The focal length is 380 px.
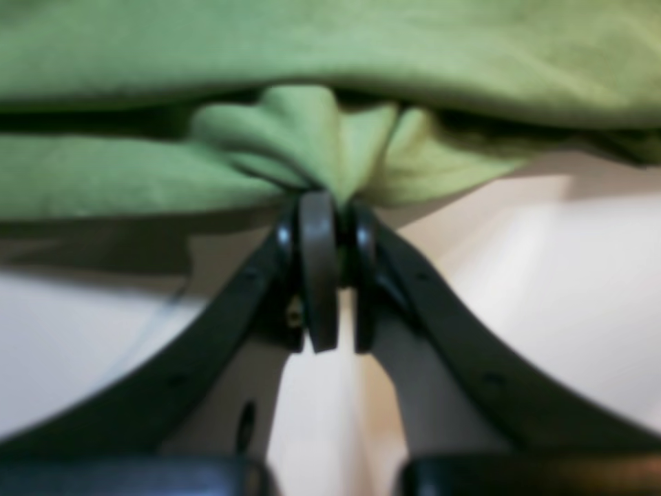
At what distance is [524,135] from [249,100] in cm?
12.6

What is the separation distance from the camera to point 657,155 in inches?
7.38

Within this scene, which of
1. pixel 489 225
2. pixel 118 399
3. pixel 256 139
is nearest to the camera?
pixel 118 399

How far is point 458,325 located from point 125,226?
13.5 centimetres

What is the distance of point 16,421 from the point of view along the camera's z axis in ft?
0.466

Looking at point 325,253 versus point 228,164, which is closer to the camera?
point 325,253

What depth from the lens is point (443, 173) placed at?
0.524 feet

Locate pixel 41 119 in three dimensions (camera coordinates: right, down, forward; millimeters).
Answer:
(-105, -47, 139)

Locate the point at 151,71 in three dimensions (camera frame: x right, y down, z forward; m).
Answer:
(-0.063, -0.062, 0.135)

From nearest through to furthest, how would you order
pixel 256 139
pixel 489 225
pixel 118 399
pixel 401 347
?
pixel 118 399 → pixel 401 347 → pixel 256 139 → pixel 489 225

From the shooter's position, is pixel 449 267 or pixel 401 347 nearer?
pixel 401 347

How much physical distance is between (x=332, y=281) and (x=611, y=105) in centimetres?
15.6

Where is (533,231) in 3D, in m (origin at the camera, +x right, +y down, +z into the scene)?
(0.096, -0.008, 0.176)

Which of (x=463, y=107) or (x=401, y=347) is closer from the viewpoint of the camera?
(x=401, y=347)

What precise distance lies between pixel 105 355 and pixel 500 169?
18.3 centimetres

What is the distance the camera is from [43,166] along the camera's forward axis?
0.134m

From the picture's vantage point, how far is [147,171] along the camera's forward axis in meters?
0.135

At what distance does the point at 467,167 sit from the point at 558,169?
5.3 centimetres

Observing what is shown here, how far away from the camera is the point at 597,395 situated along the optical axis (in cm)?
17.5

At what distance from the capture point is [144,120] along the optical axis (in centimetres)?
14.3

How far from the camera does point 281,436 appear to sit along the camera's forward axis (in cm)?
15.5

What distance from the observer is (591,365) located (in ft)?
0.575

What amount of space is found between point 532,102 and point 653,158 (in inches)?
3.55
